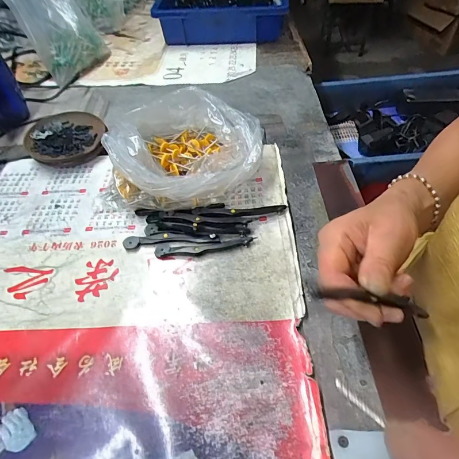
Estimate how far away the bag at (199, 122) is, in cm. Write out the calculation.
Endpoints: (101, 142), (263, 142)
Actual size ≈ 21.1 cm
Size in pixels = 263 - 101 = 162 px
Focal length ≈ 340 px
Distance = focal length · actual size / size in pixels = 340 · 21.1 / 162 = 44.3 cm
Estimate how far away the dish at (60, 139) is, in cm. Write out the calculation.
Endpoints: (24, 147), (107, 129)
Actual size ≈ 13.3 cm
Size in pixels = √((107 - 24)² + (147 - 129)²) = 85 px
Distance = focal length · actual size / size in pixels = 340 · 13.3 / 85 = 53.2 cm
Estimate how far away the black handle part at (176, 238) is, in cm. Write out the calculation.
Endpoints: (123, 246), (218, 236)
Actual size ≈ 11.3 cm
Size in pixels = √((218 - 123)² + (246 - 236)²) = 96 px
Distance = focal length · actual size / size in pixels = 340 · 11.3 / 96 = 40.0 cm
